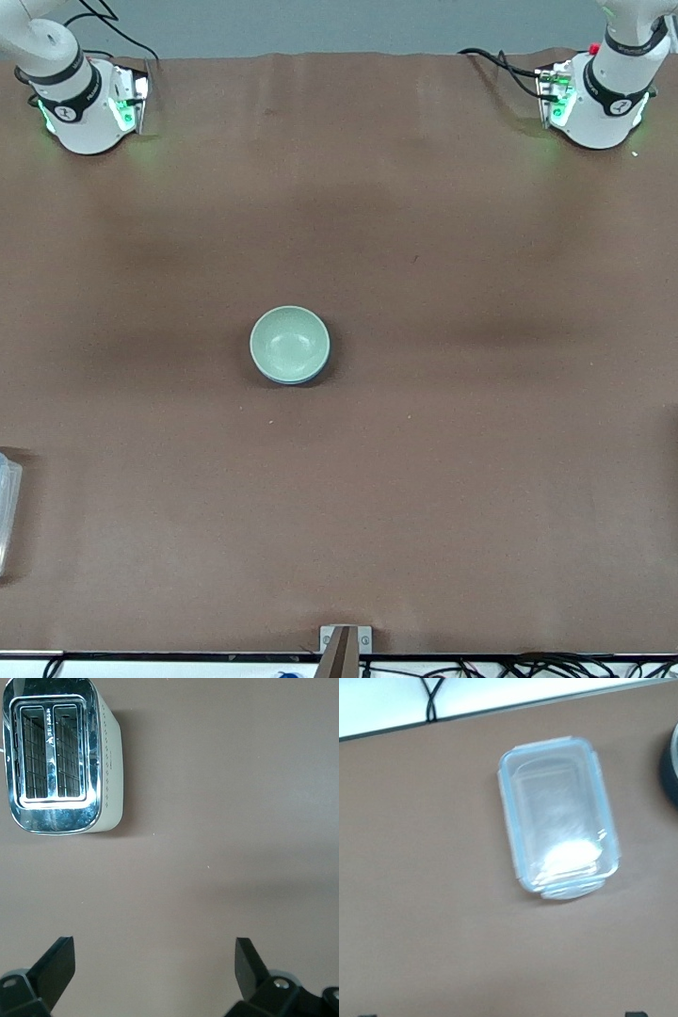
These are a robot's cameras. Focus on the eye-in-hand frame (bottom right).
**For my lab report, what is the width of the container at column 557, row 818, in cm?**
Width-wise, the container at column 557, row 818 comes in at 14.8 centimetres.

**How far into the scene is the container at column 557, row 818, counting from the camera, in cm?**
The estimated depth of the container at column 557, row 818 from the camera is 58.9 centimetres.

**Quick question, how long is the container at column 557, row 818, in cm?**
The estimate for the length of the container at column 557, row 818 is 22.9 centimetres.

